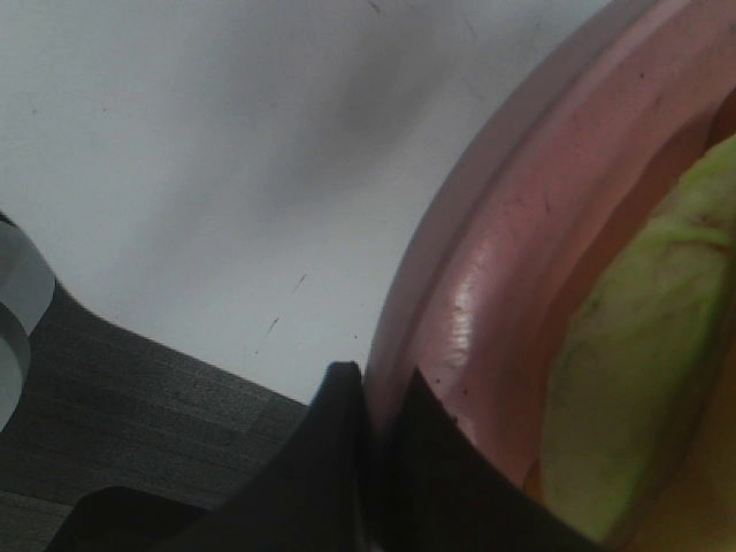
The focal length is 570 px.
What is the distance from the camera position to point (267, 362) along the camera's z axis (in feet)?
0.886

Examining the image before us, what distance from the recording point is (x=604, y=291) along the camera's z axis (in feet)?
0.419

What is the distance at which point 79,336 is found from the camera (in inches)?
41.05

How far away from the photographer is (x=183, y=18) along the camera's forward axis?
0.206 m

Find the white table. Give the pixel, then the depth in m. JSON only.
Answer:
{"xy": [229, 151], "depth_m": 0.228}

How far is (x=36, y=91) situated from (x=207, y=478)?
1222mm

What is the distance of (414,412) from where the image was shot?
9.3 centimetres

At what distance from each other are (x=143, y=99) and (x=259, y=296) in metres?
0.093

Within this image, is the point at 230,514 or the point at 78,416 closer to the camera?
the point at 230,514

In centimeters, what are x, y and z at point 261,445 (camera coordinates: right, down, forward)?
(-23.6, 42.5, 128.5)

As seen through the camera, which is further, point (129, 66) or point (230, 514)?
point (129, 66)

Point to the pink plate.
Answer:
[484, 288]

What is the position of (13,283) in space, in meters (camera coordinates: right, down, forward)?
(-0.353, 0.029, 0.579)

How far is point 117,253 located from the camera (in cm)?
22.8

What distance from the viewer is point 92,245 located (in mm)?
224

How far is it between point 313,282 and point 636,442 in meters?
0.161

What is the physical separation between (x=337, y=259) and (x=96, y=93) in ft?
0.380

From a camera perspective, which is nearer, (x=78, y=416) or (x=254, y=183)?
(x=254, y=183)

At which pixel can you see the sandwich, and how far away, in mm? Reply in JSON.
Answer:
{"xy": [644, 369], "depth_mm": 126}

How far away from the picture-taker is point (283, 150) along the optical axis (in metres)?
0.235
